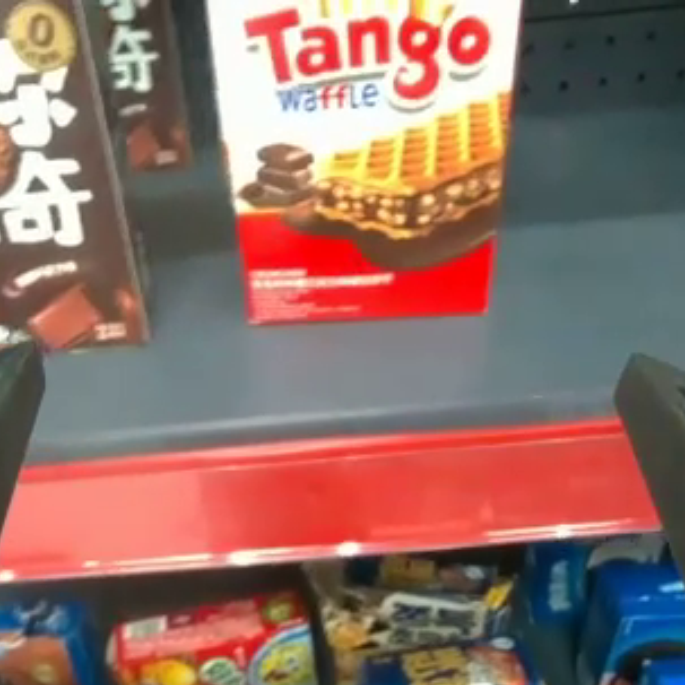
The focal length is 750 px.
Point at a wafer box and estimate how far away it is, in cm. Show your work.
Position in the image: (365, 82)
Edges: (227, 161), (503, 161)
Size in the image = 503 - 227 = 276 px
Physical size ~ 9.6 cm
Depth = focal length * physical size / size in the image = 750 * 9.6 / 276 = 26.1 cm
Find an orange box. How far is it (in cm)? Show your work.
Position in the image: (213, 659)
Edges: (115, 677), (311, 642)
Size in the image = sqrt((311 - 115)**2 + (677 - 642)**2) = 199 px
Physical size ~ 15.3 cm
Depth = focal length * physical size / size in the image = 750 * 15.3 / 199 = 57.7 cm
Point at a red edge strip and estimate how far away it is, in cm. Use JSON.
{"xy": [288, 500], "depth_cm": 25.8}
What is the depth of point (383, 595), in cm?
51.9
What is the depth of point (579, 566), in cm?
61.4
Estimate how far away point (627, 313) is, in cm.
29.5
